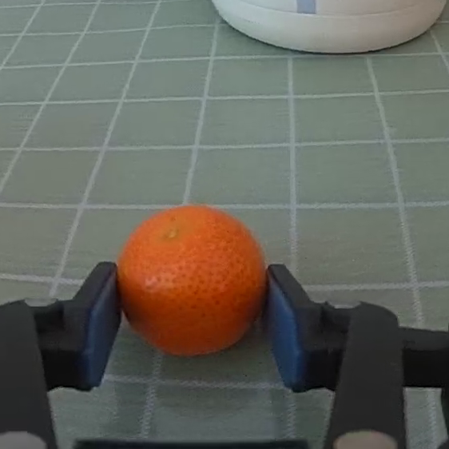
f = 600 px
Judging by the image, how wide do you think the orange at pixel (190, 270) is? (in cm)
3.2
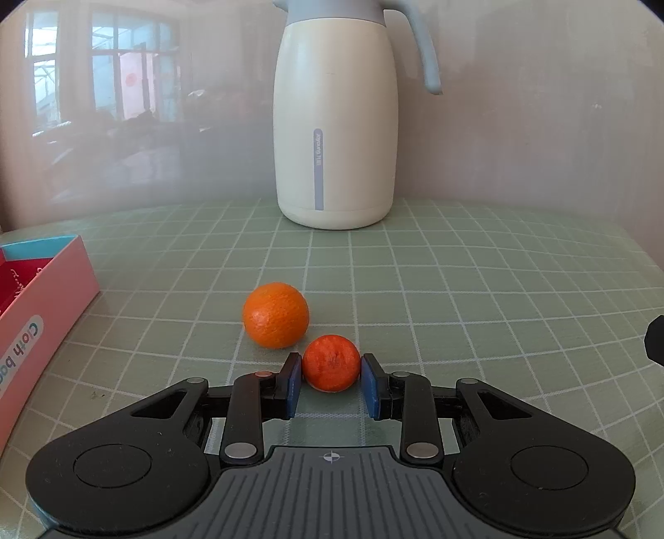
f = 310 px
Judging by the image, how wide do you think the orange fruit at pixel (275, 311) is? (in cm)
3.8
